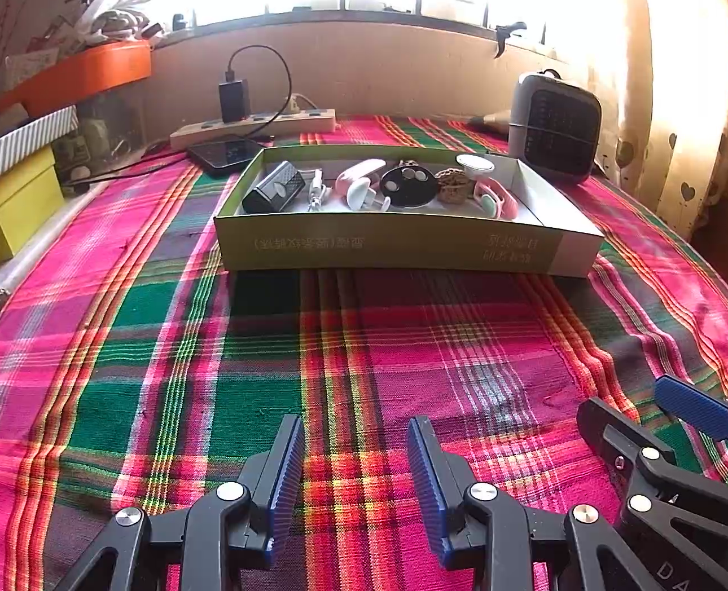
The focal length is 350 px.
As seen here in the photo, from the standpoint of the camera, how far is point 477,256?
0.195 m

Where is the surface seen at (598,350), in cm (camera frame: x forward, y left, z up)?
(15.7, -12.8, -2.6)

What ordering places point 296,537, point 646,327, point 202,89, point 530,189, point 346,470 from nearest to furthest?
point 296,537 → point 346,470 → point 646,327 → point 530,189 → point 202,89

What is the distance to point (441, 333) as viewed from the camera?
164 millimetres

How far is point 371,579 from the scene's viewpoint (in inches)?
3.16

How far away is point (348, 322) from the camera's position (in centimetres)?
16.7

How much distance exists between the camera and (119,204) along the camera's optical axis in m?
0.291

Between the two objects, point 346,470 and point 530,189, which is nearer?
point 346,470

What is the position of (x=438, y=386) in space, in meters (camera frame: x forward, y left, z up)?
(0.140, -0.032, -0.037)

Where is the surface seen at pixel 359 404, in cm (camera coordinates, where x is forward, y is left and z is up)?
(13.2, 0.2, -4.2)

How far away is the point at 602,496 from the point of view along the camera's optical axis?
97mm

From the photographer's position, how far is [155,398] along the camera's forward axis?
0.128 m

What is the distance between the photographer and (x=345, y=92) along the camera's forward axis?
1.895 feet

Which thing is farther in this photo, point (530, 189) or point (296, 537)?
point (530, 189)

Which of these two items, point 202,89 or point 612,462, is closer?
point 612,462

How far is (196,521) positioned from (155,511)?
0.184ft

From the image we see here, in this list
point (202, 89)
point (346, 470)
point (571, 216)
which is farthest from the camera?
point (202, 89)

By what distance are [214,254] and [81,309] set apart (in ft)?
0.327

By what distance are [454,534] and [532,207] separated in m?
0.287

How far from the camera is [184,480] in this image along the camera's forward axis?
102mm

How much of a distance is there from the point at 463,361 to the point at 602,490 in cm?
8.7

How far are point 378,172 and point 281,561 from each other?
26.7cm

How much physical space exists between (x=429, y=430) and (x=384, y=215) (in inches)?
4.43
